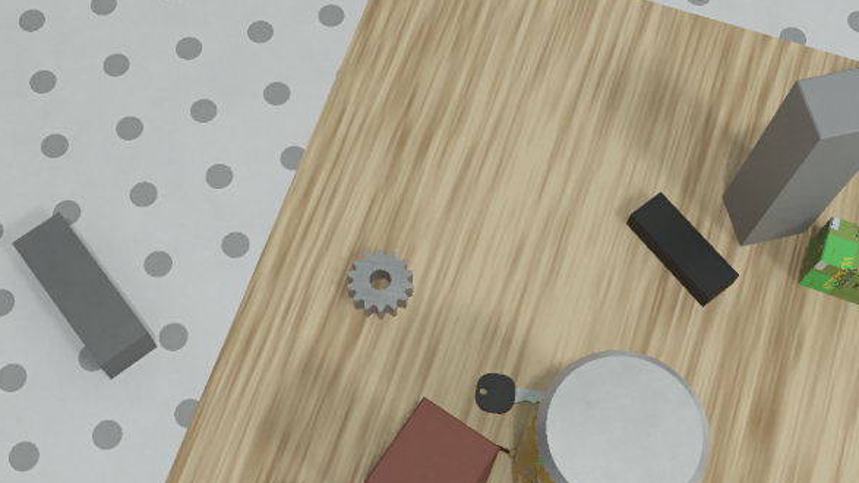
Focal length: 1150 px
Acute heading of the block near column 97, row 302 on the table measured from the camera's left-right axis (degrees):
51 degrees
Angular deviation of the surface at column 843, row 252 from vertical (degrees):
90 degrees
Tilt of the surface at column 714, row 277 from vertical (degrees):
90 degrees
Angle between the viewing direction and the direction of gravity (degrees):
23 degrees
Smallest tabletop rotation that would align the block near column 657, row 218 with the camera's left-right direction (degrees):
52 degrees
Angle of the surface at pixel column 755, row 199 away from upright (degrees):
0 degrees
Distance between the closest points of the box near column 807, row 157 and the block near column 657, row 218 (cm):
1.8 cm
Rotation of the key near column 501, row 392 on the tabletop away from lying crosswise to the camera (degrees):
7 degrees
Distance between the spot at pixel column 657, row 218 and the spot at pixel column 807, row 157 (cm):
10.8 cm
